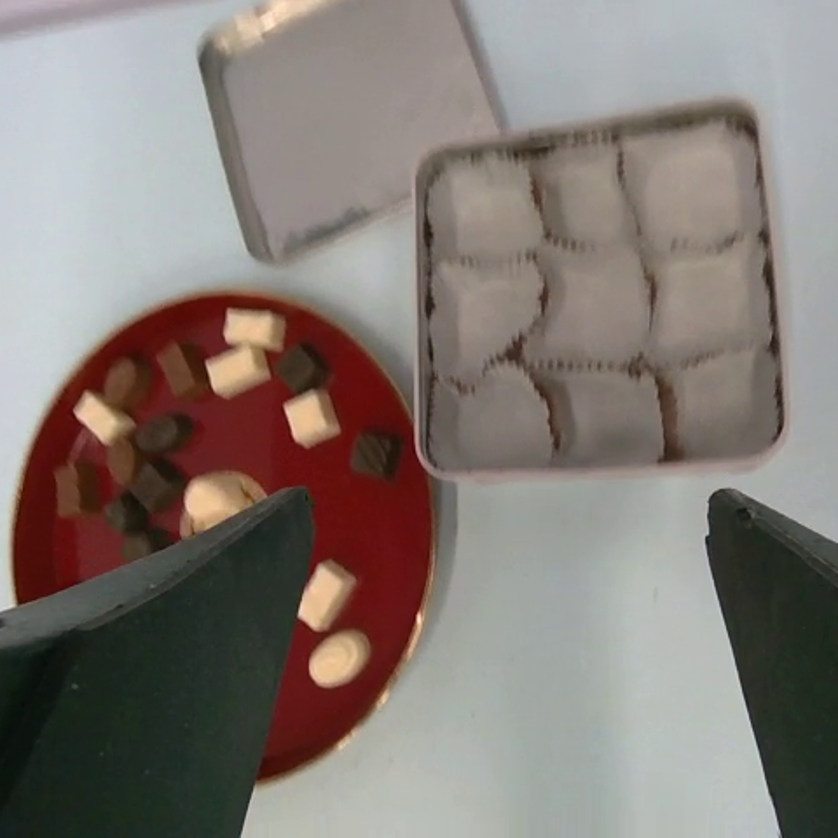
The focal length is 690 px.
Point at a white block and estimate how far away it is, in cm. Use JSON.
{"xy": [234, 370], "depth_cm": 43.1}
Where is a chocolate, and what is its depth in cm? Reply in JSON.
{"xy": [301, 367], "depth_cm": 41.8}
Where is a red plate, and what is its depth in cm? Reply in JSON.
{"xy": [374, 524], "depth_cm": 41.0}
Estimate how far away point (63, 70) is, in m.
0.522
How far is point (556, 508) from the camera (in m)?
0.387
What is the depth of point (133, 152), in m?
0.494
